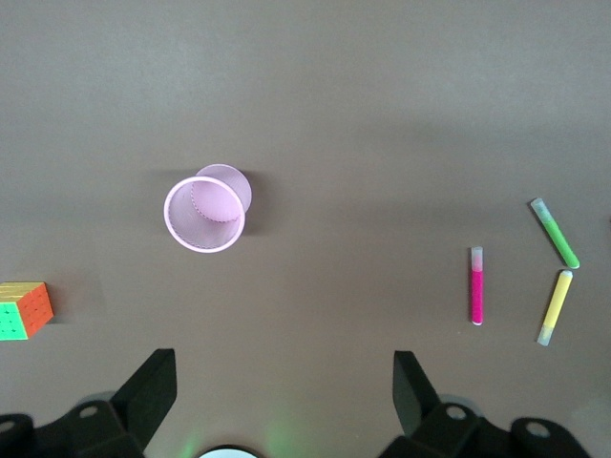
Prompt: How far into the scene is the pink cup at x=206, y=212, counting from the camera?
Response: ~20.0 in.

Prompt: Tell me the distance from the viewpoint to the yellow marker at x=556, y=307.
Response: ~22.7 in.

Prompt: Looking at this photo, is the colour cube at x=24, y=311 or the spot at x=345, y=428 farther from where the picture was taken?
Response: The spot at x=345, y=428.

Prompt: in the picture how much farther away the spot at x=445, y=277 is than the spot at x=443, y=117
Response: ~3.2 in.

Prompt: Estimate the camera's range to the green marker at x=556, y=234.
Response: ~20.9 in.

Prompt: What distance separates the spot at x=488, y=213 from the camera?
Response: ~20.8 in.

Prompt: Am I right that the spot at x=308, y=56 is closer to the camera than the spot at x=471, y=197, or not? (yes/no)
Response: Yes.

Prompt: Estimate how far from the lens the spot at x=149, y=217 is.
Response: ~20.3 in.

